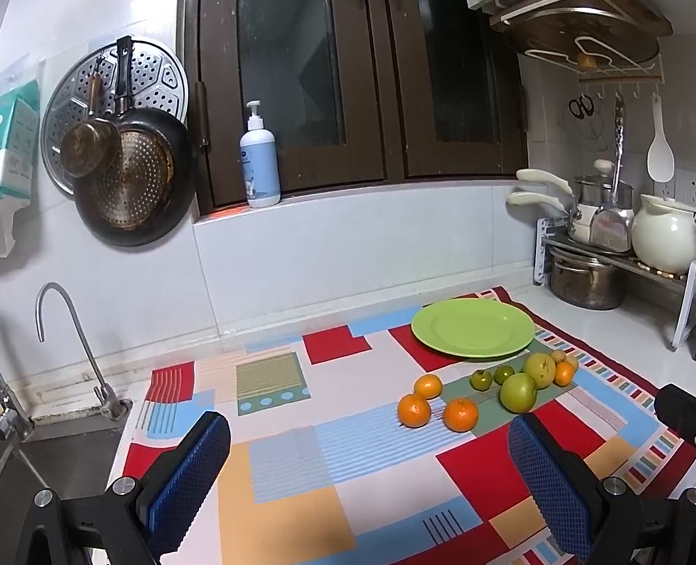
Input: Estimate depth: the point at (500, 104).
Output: About 67.9 cm.
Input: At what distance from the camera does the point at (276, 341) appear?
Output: About 59.8 cm.
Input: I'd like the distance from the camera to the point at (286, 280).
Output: About 59.5 cm.
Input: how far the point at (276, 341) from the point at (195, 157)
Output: About 35.3 cm.
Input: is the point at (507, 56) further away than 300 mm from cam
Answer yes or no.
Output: Yes.
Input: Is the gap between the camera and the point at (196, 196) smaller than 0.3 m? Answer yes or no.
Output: No.
